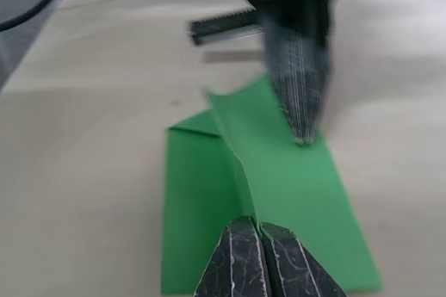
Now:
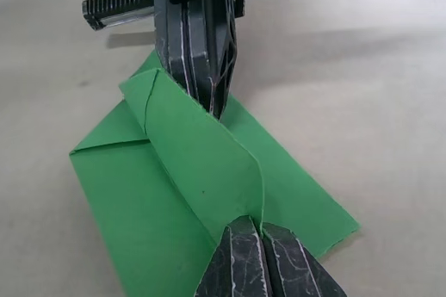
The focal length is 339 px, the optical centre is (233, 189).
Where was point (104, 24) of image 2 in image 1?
[205, 41]
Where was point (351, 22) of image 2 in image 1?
[430, 49]
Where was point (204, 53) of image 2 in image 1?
[312, 69]
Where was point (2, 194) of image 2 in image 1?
[127, 184]
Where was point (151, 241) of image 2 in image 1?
hidden
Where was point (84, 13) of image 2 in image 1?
[187, 33]
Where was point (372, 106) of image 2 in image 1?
out of view
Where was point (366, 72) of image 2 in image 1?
out of view
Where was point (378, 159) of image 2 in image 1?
out of view
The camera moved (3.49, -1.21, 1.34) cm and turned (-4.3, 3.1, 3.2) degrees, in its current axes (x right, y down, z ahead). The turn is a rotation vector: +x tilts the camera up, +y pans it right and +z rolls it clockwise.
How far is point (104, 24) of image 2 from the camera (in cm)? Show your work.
Same point in image 1: (205, 41)
Lens distortion: small
Without the rotation = (205, 41) rotated by (4.3, -3.1, -3.2) degrees = (176, 11)
Parallax in x = 176 - 104 = 72 px
Pixels from centre = 176 - 233 = -57 px
Depth = (focal length · move right - pixels from centre · move ahead) / parallax = (339 · 3.49 - (-57) · 1.34) / 72 = (1183.11 - (-76.38)) / 72 = 1259.49 / 72 = 17.5 cm
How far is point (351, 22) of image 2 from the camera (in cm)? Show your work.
Same point in image 1: (430, 49)
Lens distortion: small
Without the rotation = (430, 49) rotated by (4.3, -3.1, -3.2) degrees = (404, 12)
Parallax in x = 404 - 351 = 53 px
Pixels from centre = 404 - 233 = 171 px
Depth = (focal length · move right - pixels from centre · move ahead) / parallax = (339 · 3.49 - 171 · 1.34) / 53 = (1183.11 - 229.14) / 53 = 953.97 / 53 = 18.0 cm
